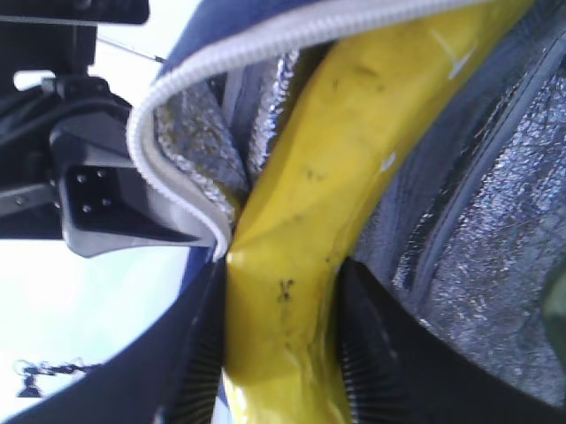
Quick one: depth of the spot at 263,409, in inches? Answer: 3.9 in.
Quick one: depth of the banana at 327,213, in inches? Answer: 3.8 in.
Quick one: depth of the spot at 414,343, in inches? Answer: 3.1 in.
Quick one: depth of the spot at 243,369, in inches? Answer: 4.0 in.
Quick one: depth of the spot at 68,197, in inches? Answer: 6.8 in.
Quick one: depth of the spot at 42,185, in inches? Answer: 6.9 in.
